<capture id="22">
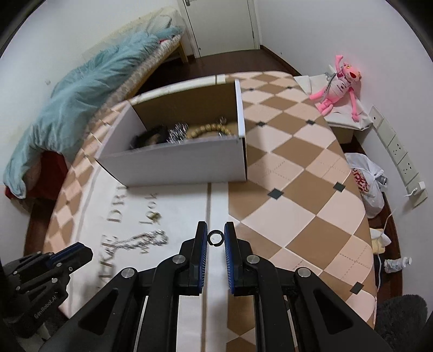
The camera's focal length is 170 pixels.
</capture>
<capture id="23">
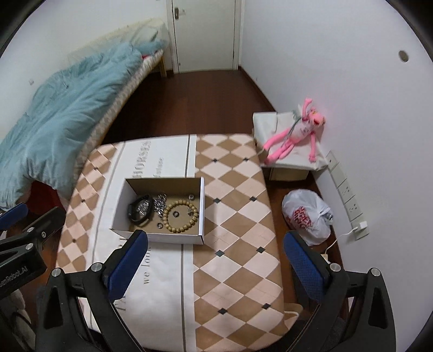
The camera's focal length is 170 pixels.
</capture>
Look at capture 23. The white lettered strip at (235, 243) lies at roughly 322 millimeters from the camera.
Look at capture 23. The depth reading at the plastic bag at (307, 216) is 611 millimeters.
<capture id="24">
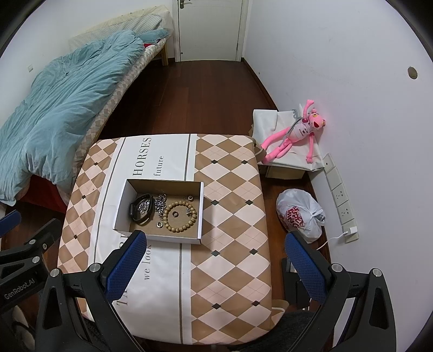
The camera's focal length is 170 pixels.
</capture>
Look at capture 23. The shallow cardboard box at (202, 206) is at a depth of 294 millimeters.
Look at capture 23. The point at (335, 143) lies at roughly 624 millimeters from the camera.
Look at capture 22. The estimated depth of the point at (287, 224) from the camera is 156 millimeters.
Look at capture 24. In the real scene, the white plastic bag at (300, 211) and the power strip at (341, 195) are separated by 220 millimeters, point to point.
